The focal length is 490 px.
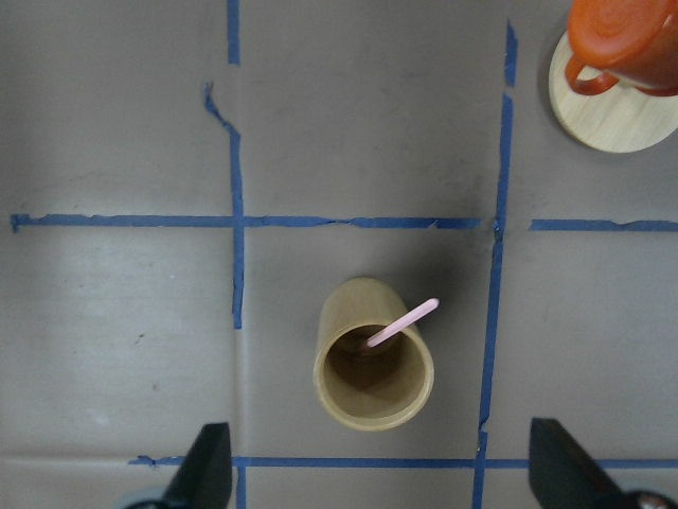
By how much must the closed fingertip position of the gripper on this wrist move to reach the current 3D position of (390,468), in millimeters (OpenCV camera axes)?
(34, 157, 330)

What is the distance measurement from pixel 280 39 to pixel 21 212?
280mm

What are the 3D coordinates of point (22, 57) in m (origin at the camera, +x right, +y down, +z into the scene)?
(-0.278, -0.167, 0.418)

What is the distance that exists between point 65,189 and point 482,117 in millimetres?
377

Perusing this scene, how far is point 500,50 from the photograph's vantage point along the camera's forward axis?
1.369 feet

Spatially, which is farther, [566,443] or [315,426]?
[315,426]

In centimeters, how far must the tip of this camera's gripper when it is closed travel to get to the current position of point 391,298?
24.2

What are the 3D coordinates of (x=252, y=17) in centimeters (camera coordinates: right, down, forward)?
(-7.8, -19.7, 41.3)

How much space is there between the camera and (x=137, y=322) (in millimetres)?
462

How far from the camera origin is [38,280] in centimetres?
45.5

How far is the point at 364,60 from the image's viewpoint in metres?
0.419

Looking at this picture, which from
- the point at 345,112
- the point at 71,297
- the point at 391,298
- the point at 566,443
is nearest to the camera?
the point at 566,443

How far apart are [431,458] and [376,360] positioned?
0.428ft

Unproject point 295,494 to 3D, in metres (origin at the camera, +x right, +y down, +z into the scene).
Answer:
(-0.051, 0.246, 0.495)

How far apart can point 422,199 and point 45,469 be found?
18.11 inches

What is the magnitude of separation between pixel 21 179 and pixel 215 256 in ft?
0.607

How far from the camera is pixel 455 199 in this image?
44.0 cm

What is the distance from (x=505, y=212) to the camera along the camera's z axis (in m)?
0.442

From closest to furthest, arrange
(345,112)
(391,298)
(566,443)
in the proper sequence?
(566,443) → (391,298) → (345,112)

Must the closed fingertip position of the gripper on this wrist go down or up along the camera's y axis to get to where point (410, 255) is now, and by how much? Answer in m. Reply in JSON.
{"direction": "up", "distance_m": 0.057}

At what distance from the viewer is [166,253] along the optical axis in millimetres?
450

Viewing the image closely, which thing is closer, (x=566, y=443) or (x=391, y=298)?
(x=566, y=443)

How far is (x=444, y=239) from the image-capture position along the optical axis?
44.7 cm

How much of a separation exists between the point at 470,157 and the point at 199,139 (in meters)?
0.240

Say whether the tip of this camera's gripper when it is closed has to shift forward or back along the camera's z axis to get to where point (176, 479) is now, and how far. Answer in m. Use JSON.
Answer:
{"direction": "back", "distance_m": 0.046}

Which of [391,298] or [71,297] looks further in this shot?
[71,297]

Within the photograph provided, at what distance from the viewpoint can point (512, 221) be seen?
1.456 ft
